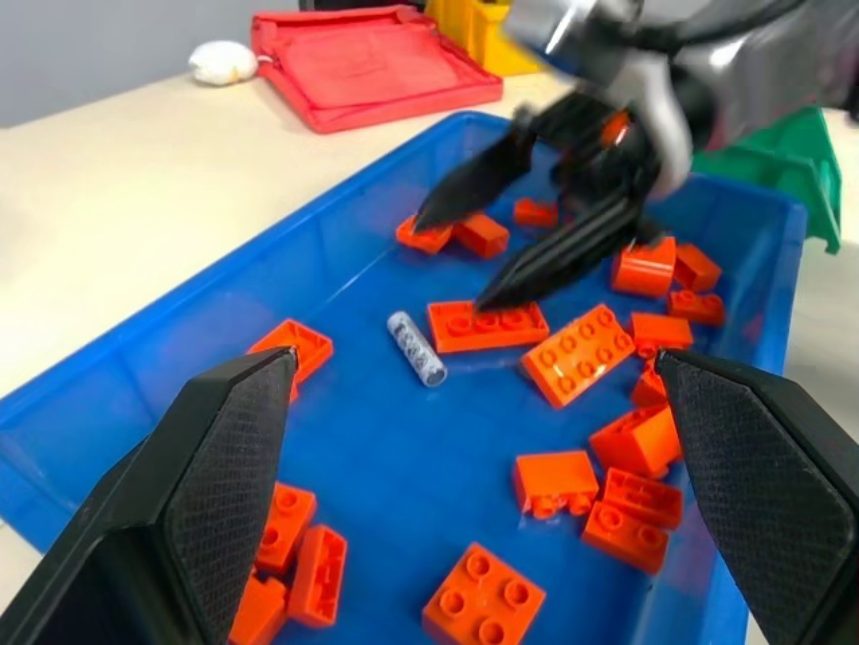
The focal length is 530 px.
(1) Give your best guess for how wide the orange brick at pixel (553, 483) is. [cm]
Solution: About 2.2 centimetres
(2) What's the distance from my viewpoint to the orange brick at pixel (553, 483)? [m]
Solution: About 0.211 metres
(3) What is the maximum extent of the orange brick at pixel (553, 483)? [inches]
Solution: About 1.3 inches
